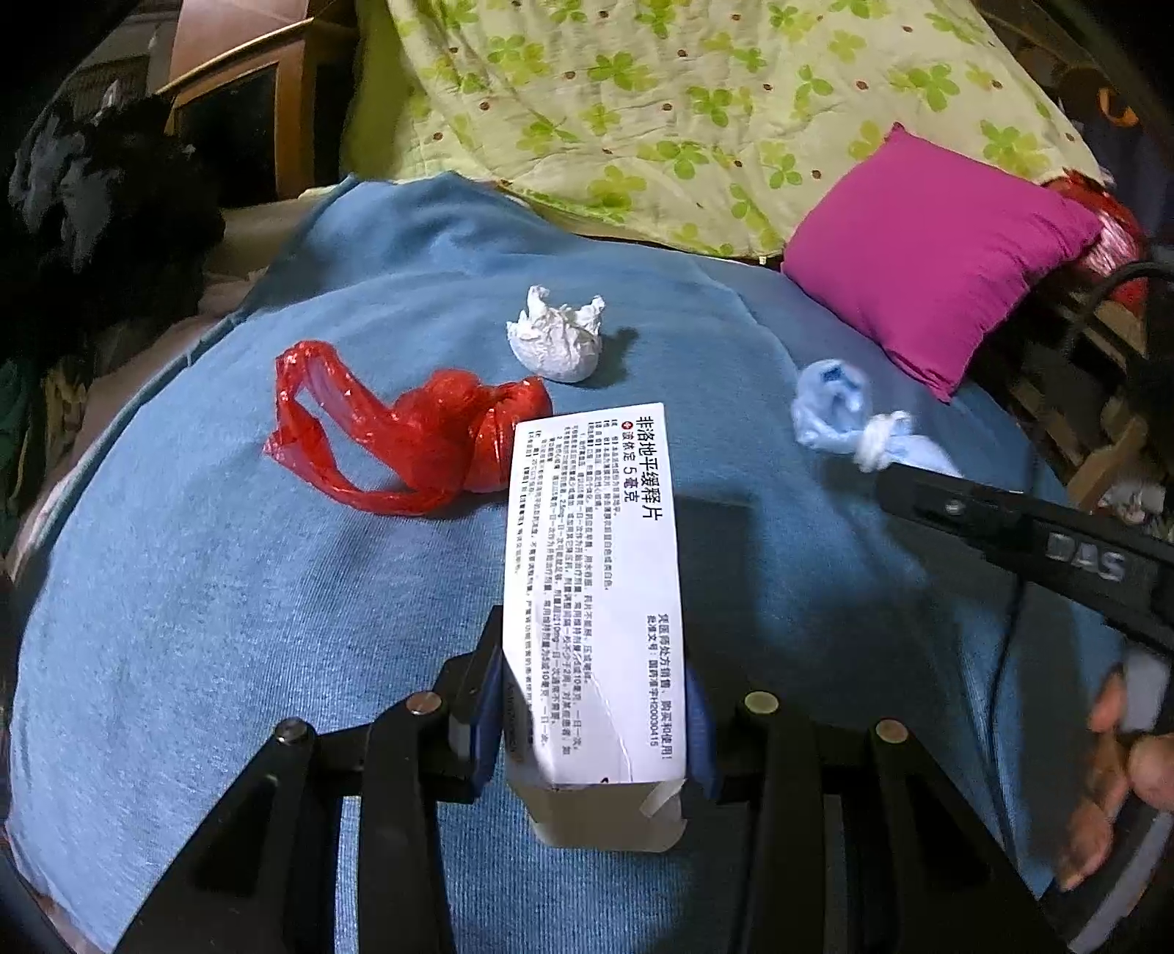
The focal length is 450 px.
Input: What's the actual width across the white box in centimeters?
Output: 4.0
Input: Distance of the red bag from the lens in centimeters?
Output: 15.3
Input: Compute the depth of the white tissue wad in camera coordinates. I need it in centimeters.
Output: 23.5
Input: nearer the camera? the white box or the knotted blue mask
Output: white box
